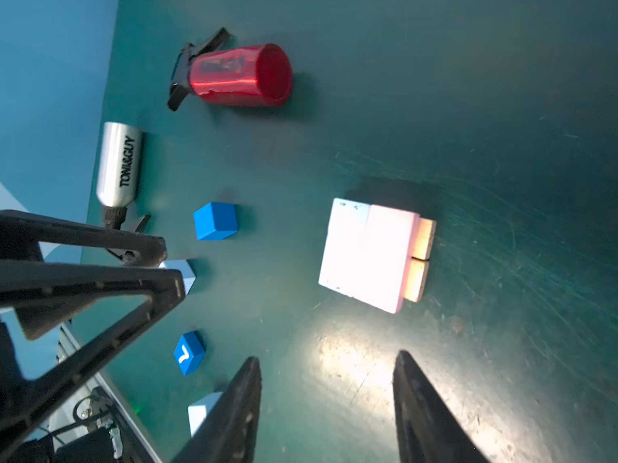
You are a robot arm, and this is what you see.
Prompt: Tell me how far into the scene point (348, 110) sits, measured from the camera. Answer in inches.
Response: about 8.7 inches

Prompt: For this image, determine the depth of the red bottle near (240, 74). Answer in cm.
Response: about 23.1 centimeters

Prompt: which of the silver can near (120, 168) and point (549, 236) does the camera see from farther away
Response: the silver can near (120, 168)

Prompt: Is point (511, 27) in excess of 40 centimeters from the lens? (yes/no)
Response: no

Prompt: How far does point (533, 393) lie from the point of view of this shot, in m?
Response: about 0.153 meters

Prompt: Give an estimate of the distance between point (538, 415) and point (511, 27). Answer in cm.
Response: about 21.3 centimeters

